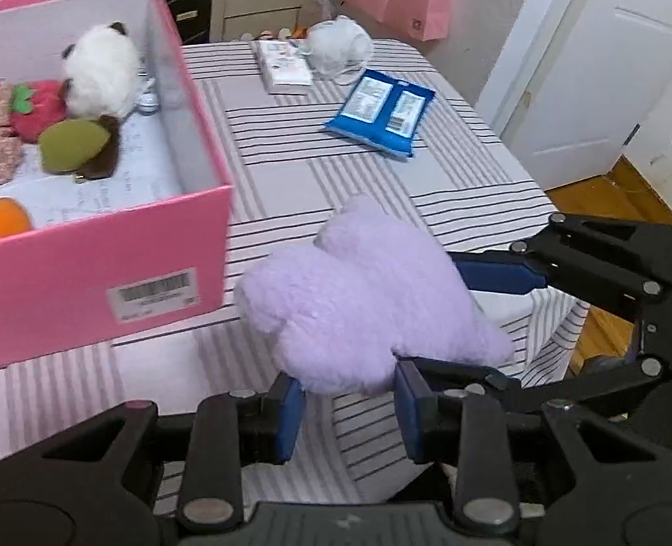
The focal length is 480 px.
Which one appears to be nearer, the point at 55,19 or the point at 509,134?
the point at 55,19

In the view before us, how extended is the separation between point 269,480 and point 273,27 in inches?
53.64

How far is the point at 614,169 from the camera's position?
5.490 feet

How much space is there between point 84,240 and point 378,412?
192 millimetres

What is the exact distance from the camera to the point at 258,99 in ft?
1.43

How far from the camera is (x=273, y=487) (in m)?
0.24

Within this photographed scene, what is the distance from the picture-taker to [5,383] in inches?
9.11

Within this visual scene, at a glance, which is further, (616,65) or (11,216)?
(616,65)

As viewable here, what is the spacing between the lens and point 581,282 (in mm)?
183

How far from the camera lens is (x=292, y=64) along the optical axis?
1.470 ft

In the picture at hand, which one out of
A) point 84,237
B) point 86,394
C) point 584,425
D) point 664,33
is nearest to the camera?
point 584,425

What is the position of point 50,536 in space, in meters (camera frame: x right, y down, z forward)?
(-0.037, 0.035, 0.047)

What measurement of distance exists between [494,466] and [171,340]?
0.792 feet

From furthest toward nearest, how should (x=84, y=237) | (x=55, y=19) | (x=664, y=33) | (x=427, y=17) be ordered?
(x=664, y=33) → (x=427, y=17) → (x=55, y=19) → (x=84, y=237)

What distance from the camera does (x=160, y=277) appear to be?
23.9cm

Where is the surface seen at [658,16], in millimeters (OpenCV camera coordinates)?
(901, -713, 963)

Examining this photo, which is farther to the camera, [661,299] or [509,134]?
[509,134]

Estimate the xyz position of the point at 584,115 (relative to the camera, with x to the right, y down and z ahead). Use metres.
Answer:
(0.733, -0.462, 1.221)

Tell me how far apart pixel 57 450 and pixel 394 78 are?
0.53 metres

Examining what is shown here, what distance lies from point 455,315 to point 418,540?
13.5 cm

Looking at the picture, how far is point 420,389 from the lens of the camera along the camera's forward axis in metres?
0.12

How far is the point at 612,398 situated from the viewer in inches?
5.36

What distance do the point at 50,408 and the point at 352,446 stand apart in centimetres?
17.8
